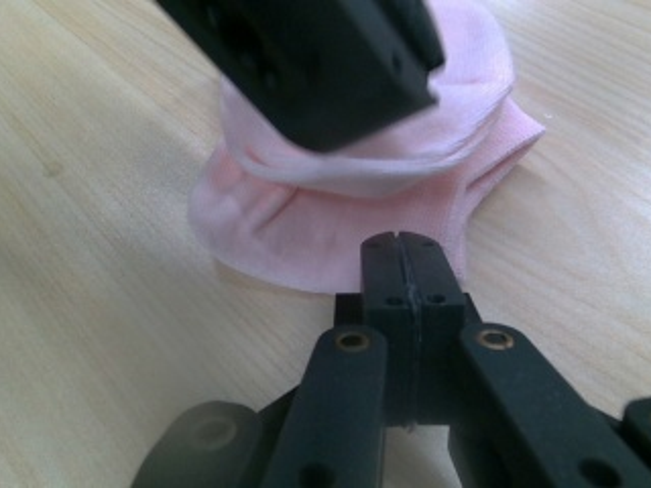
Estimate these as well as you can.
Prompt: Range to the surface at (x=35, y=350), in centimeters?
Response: Its depth is about 11.1 cm.

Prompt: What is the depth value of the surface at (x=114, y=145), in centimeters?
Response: 14.7 cm from the camera.

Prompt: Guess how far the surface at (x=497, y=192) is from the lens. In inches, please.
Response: 5.1 in.

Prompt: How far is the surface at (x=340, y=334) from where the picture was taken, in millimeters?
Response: The surface at (x=340, y=334) sits about 60 mm away.

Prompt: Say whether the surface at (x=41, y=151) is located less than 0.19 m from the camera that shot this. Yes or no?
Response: Yes

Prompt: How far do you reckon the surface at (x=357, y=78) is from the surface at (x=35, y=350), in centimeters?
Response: I'd say 10.1 cm.

